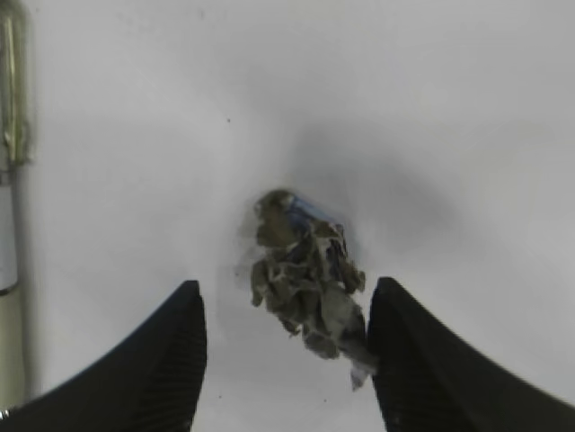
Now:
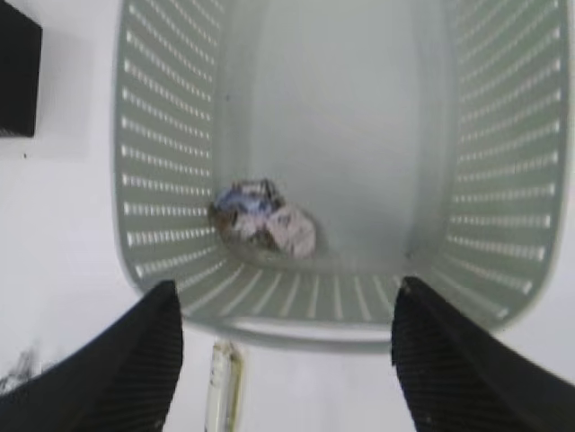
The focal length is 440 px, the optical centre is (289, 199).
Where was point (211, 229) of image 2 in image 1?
out of view
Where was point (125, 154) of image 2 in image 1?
out of view
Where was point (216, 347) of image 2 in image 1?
out of view
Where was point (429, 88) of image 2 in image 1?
out of view
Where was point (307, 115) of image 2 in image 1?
out of view
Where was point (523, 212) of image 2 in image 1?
out of view
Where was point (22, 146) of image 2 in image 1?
out of view
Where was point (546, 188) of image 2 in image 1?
out of view
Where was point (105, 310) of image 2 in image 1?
out of view
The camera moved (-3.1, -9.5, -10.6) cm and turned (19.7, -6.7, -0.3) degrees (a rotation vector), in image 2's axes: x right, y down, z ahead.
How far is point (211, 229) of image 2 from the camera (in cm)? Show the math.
In image 1: out of view, so can't triangulate
Depth: about 22.8 cm
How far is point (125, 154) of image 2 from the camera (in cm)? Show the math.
In image 1: out of view, so can't triangulate
Depth: about 16.5 cm
